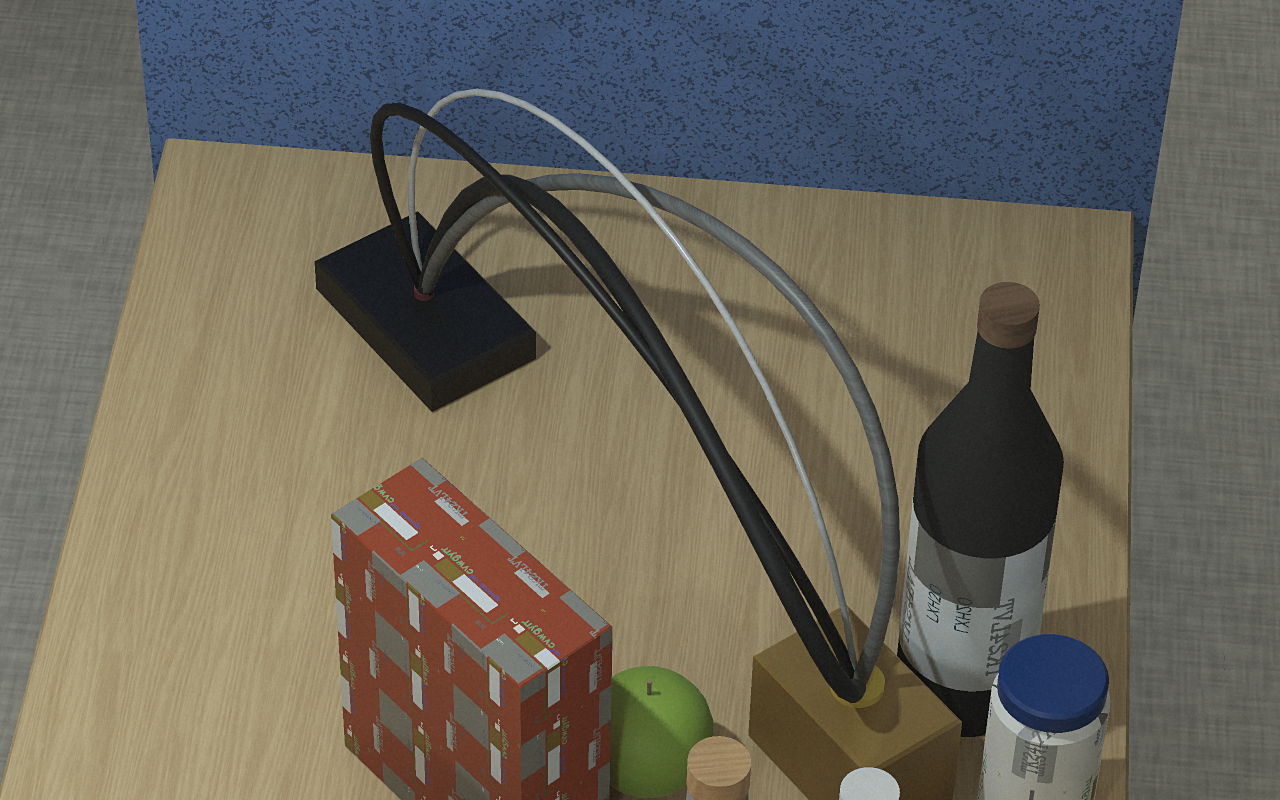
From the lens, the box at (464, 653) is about 2.0m away.
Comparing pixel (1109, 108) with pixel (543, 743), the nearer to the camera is pixel (543, 743).
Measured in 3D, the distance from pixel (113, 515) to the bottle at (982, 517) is 0.5m.
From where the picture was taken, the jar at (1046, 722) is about 2.0m away.
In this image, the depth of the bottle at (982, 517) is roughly 2.0m.
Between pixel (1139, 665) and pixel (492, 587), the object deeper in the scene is pixel (1139, 665).
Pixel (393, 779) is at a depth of 2.1m.
